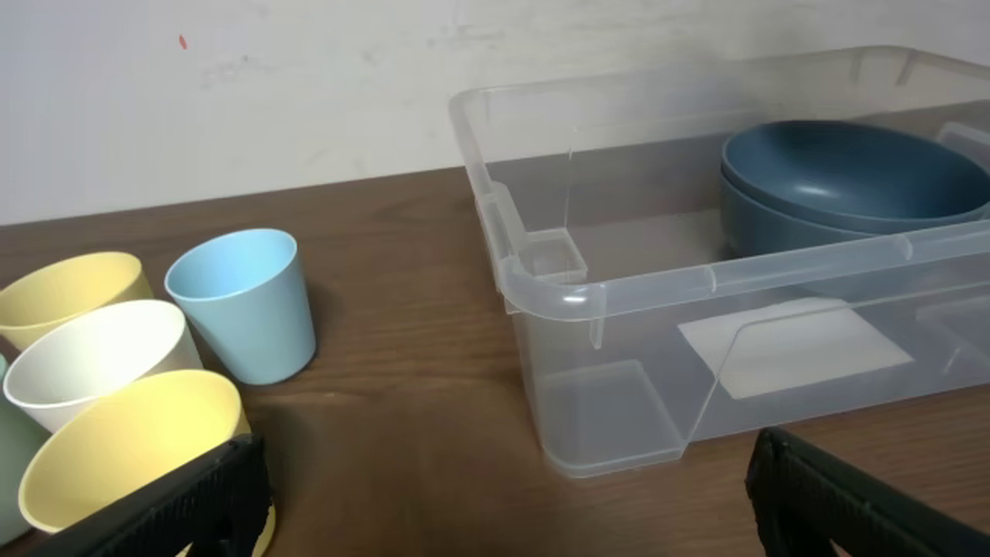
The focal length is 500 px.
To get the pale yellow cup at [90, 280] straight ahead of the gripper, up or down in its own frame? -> Move down.
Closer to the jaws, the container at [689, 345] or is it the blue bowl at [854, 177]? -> The container is nearest.
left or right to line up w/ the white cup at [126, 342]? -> I'm going with left.
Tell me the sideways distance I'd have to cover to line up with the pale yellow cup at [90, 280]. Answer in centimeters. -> Estimate: 26.3 cm to the left.
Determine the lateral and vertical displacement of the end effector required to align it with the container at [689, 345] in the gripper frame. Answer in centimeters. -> You'd move 8.0 cm to the right and 4.5 cm down.
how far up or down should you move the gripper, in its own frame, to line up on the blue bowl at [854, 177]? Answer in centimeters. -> The TCP, moving up or down in the gripper's frame to center on the blue bowl at [854, 177], needs to go 3.2 cm down.
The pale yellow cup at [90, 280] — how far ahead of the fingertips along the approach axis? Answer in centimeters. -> Something like 21.6 cm.
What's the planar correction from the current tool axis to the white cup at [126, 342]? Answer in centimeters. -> To center the white cup at [126, 342] on the tool axis, the gripper moves 21.2 cm to the left and 8.5 cm down.
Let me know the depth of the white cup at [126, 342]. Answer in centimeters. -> Its depth is about 28.3 cm.
